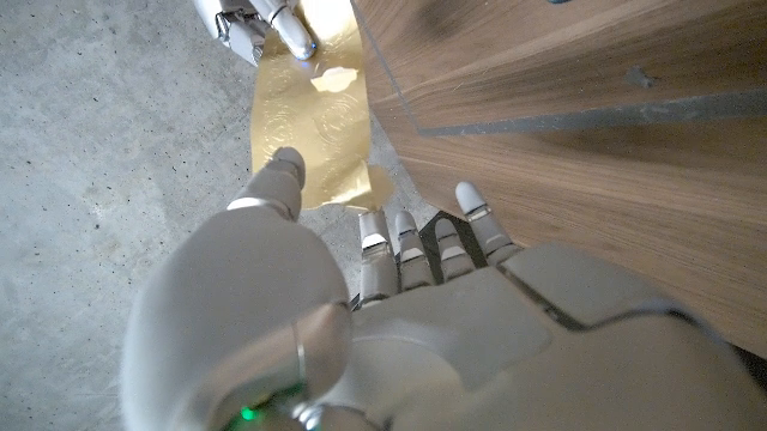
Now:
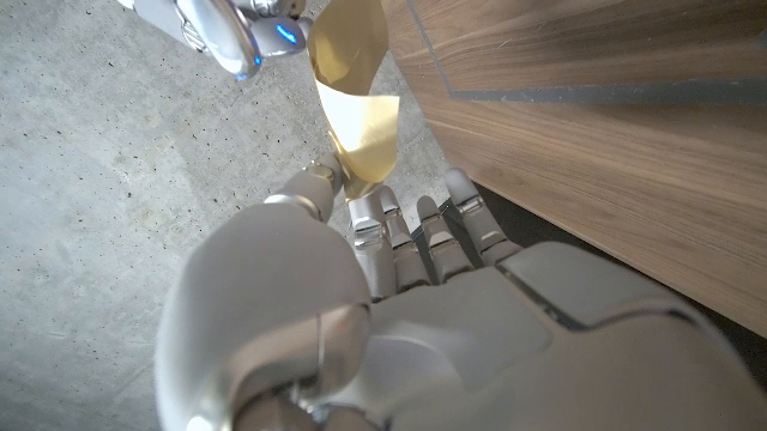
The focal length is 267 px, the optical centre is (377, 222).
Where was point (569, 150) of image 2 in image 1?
[518, 172]
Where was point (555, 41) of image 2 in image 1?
[496, 83]
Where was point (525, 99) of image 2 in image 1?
[479, 132]
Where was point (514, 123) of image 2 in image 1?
[473, 154]
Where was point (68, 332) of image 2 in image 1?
[0, 385]
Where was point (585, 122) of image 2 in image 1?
[526, 147]
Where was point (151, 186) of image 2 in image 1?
[122, 217]
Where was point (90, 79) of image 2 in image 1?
[71, 112]
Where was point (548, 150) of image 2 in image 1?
[502, 174]
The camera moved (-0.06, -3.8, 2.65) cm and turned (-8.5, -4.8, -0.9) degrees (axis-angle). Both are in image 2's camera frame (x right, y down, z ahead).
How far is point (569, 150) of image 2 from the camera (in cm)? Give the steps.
In image 1: (518, 172)
Lens distortion: small
With the camera's turn undone = (518, 172) rotated by (8.5, 4.8, 0.9) degrees = (556, 128)
Parallax in y = 128 - 150 = -22 px
Pixels from centre = 128 - 222 = -94 px
Depth = (focal length * move down - pixels from centre * move ahead) / parallax = (267 * (-3.8) - (-94) * 2.65) / (-22) = (-1014.6 - (-249.1)) / (-22) = -765.5 / (-22) = 34.8 cm
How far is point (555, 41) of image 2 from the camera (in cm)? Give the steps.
In image 1: (496, 83)
Lens distortion: small, but non-square pixels can throw off triangulation
Estimated depth: about 27.2 cm
